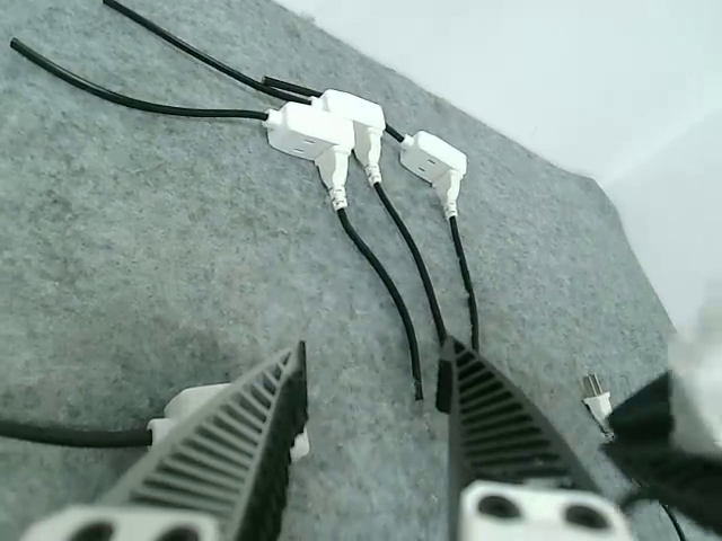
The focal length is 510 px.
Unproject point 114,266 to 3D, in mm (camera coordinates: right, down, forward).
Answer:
(-101, -3, 211)

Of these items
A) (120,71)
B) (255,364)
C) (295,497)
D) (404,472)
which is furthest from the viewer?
(120,71)

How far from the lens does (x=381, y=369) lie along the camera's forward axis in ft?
0.899

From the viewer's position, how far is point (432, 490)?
252 millimetres

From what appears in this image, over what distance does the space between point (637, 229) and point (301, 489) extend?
0.659 m

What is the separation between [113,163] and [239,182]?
0.067m

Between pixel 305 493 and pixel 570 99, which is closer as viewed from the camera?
pixel 305 493

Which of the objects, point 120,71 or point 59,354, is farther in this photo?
point 120,71

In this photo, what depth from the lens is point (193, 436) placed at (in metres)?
0.089

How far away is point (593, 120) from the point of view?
639mm

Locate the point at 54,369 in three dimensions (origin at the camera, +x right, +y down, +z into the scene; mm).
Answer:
(-105, 33, 177)

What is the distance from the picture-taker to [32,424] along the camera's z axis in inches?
6.46

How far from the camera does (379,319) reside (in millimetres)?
294

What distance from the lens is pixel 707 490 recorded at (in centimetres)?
11.5

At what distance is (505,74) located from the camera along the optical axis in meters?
0.552

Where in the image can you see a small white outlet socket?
[197,406]

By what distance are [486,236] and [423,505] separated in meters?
0.259

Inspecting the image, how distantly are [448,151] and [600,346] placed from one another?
230 millimetres
